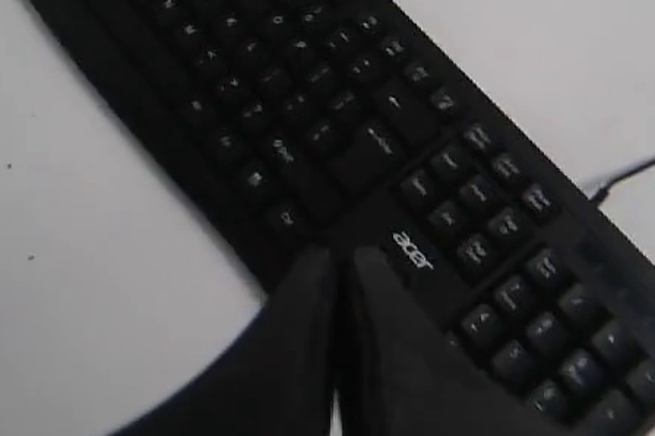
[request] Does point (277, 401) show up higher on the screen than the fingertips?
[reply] Nope
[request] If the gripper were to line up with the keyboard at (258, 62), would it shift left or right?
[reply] Left
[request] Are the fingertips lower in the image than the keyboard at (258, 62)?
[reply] Yep
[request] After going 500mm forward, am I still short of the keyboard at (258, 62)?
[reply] Nope
